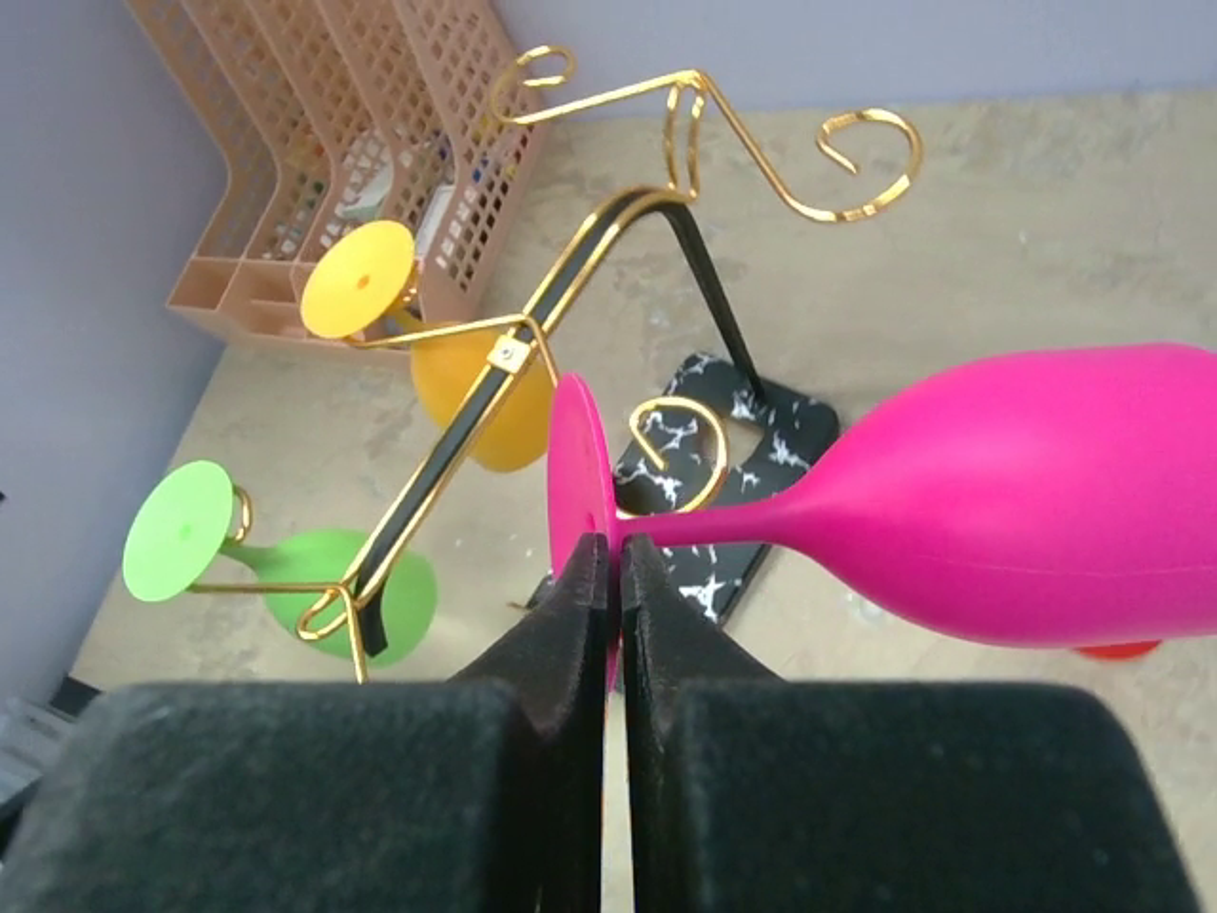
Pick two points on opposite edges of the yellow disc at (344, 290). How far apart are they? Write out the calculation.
True span ~ 7.5 cm
Edges: (303, 320), (414, 240)
Span in pixels = sqrt((414 - 303)**2 + (320 - 240)**2) = 137 px
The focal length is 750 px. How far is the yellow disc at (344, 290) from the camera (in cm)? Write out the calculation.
Depth = focal length * true span / span in pixels = 750 * 7.5 / 137 = 41.1 cm
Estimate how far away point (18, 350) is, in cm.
72.1
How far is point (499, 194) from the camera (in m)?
0.753
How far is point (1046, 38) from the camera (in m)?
0.583
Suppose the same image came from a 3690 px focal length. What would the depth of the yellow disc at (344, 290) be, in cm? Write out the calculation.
Depth = focal length * true span / span in pixels = 3690 * 7.5 / 137 = 202.0 cm
